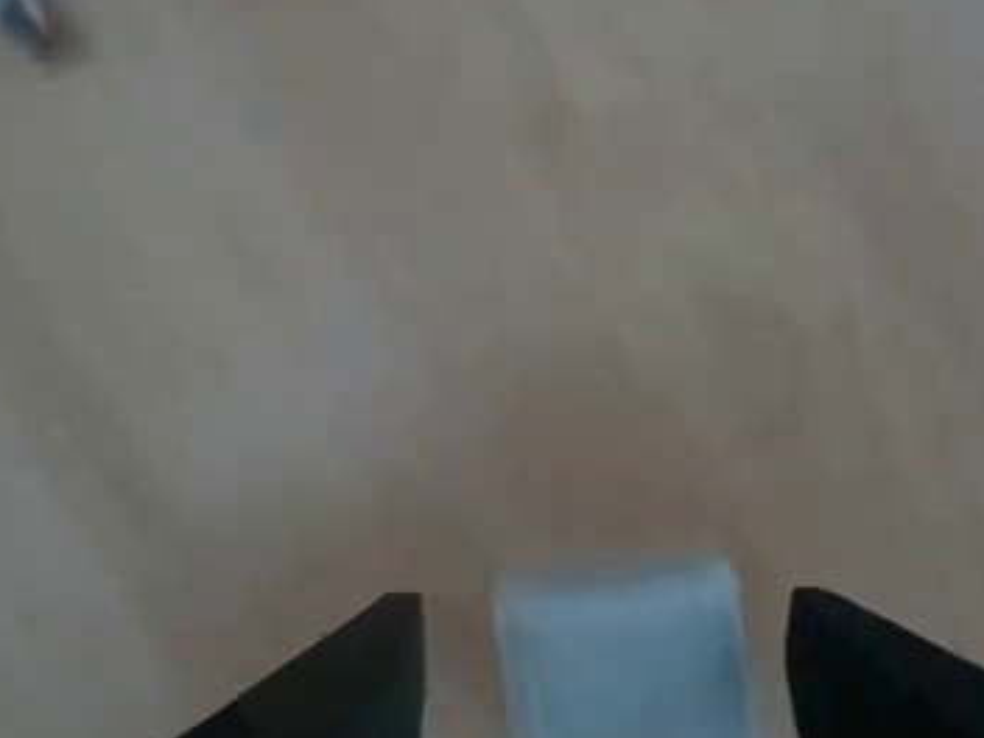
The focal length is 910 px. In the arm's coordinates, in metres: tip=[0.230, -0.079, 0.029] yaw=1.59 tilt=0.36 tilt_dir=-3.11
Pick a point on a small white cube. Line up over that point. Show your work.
Small white cube: at (633, 719)
Where the gripper would land: (603, 629)
Offset right in the picture ≈ 0.003 m
Offset up in the picture ≈ -0.009 m
Picture right, in the arm's axes = (cos(yaw), sin(yaw)) = (cos(1.59), sin(1.59)) = (-0.019, 1.000)
Picture up, in the arm's axes = (-sin(yaw), cos(yaw)) = (-1.000, -0.019)
Move = offset right * picture right + offset up * picture up = 0.003 * (-0.019, 1.000) + (-0.009) * (-1.000, -0.019) = (0.009, 0.003) m
Goal = tip + move = (0.230, -0.079) + (0.009, 0.003) = (0.239, -0.076) m
Length of the move = sqrt(0.009^2 + 0.003^2) = 0.009 m
Already lined up (within 0.02 m)? 0.009 < 0.02, so yes
